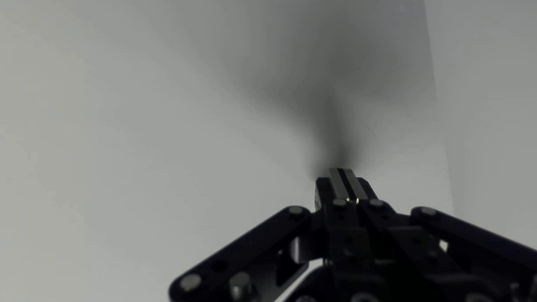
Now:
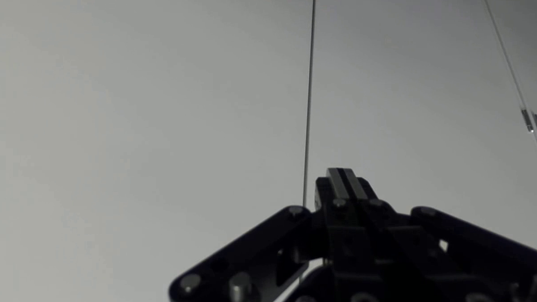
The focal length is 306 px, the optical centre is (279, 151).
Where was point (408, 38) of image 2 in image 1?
out of view
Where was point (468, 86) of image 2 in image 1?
out of view
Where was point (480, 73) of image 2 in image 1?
out of view
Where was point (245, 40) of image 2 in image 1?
out of view
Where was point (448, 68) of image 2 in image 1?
out of view
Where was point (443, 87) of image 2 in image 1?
out of view
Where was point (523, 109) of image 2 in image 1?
out of view
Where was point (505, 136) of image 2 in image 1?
out of view
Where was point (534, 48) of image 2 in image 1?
out of view
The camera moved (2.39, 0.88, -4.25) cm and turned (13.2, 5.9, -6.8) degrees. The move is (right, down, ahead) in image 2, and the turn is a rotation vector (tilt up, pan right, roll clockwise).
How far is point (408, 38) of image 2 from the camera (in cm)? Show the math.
Same point in image 1: out of view, so can't triangulate
Depth by eye ≈ 61.9 cm
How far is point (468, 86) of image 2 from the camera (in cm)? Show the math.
Same point in image 1: out of view, so can't triangulate
Depth by eye ≈ 66.1 cm
